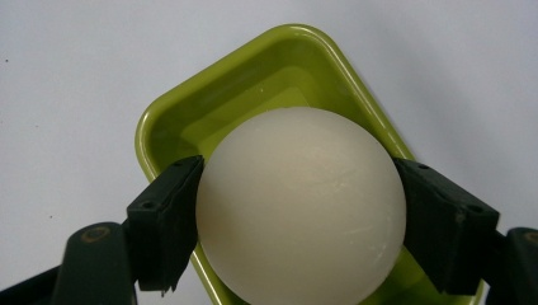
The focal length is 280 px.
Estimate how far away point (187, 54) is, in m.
0.150
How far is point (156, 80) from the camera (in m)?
0.150
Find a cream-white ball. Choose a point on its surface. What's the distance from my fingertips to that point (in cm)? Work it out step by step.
Where the fingertips would meet: pixel (290, 173), depth ≈ 11.2 cm
Cream-white ball: pixel (301, 203), depth ≈ 7.3 cm
Forward = object depth − fingertip depth = 7.3 − 11.2 = -3.9 cm
Right of the fingertips ≈ 0.0 cm
Down from the fingertips ≈ 0.5 cm
Total distance = √(forward² + right² + down²) = √((-3.9)² + 0.0² + 0.5²) = 3.9 cm
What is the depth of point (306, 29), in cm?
10.7
